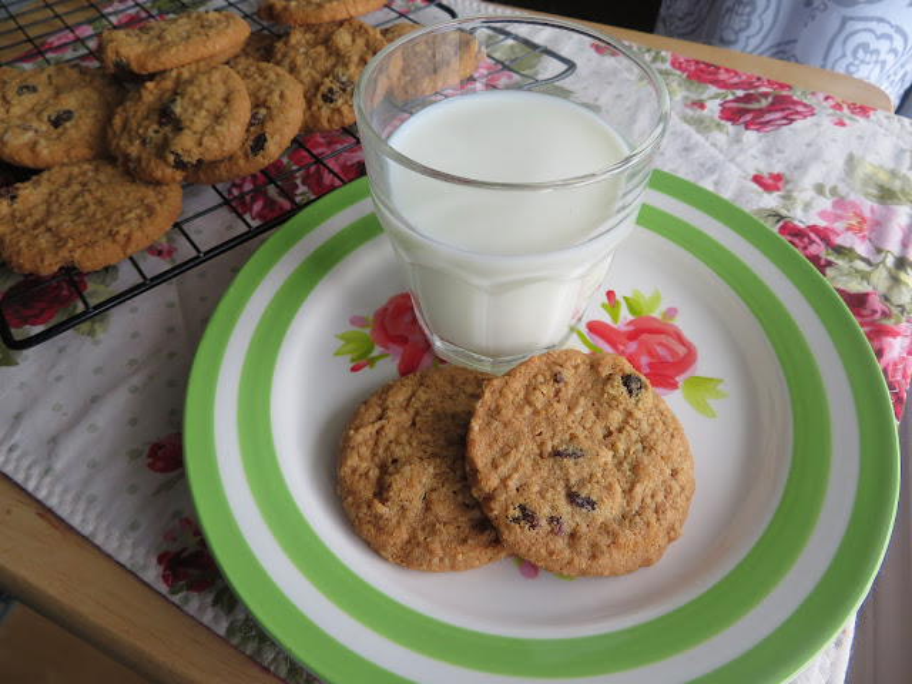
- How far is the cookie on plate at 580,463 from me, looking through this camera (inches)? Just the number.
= 10.5
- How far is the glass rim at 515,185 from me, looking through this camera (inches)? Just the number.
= 9.8
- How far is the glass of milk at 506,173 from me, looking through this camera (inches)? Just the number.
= 11.4
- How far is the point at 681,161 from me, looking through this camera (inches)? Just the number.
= 15.6
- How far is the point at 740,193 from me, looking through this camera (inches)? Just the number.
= 15.0
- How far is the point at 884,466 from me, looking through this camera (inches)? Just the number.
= 10.6
